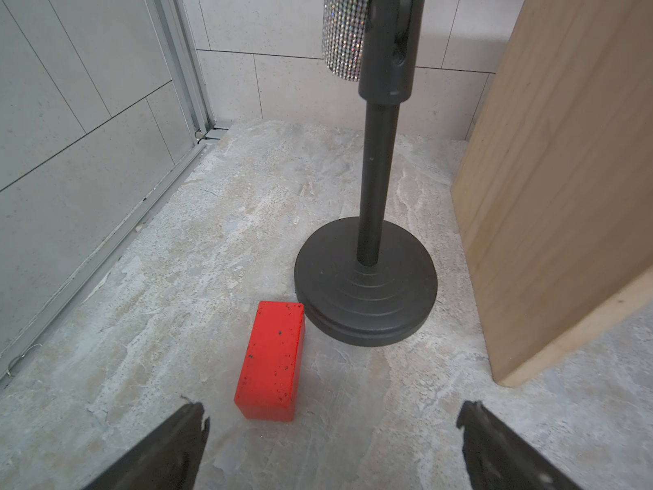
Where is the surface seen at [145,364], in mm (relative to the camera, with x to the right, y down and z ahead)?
(-113, 70, 173)

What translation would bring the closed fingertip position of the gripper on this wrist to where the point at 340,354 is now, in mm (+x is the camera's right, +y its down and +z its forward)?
(7, 12, 81)

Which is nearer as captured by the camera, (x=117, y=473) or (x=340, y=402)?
(x=117, y=473)

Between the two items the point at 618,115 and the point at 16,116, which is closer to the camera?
the point at 618,115

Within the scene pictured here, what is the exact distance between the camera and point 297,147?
0.34 meters

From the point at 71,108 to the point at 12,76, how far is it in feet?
0.13

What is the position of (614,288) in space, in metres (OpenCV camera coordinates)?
(0.106, 0.015, 0.098)

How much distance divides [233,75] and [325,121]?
14.1 centimetres

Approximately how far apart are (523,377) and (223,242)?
232 mm

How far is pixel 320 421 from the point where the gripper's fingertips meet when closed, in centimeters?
6.8

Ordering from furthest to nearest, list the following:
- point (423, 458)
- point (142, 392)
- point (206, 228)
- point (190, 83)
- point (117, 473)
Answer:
point (190, 83) > point (206, 228) > point (142, 392) > point (423, 458) > point (117, 473)

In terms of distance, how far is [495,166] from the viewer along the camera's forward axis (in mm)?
202

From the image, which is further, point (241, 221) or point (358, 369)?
point (241, 221)

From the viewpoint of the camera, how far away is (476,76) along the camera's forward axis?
34.5 centimetres

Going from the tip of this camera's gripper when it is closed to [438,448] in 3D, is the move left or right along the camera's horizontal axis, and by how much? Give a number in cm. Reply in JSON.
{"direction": "right", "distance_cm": 5.7}

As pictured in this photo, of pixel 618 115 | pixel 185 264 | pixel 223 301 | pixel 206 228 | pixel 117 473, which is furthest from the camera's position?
pixel 206 228

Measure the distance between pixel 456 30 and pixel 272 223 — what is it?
0.999 feet

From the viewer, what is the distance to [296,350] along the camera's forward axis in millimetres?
155

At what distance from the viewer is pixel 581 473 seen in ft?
0.43

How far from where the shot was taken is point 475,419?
0.08 metres

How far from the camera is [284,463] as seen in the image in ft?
0.45

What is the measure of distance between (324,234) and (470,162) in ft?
0.48

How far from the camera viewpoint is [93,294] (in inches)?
8.25

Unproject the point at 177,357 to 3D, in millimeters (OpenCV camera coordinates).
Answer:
(-94, 68, 175)

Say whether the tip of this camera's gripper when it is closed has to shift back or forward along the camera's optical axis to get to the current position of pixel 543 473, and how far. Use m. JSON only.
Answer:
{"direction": "back", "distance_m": 0.037}

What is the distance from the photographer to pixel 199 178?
1.007 ft

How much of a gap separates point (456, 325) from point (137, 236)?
0.897 ft
